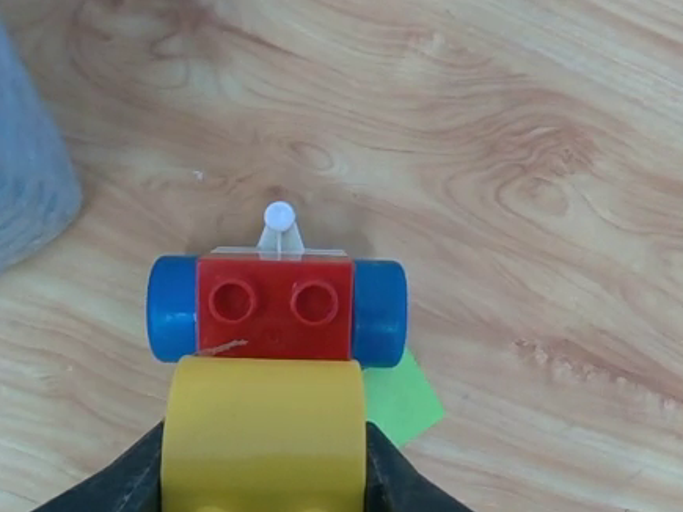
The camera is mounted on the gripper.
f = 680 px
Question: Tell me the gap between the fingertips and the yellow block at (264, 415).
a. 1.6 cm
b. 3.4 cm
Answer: b

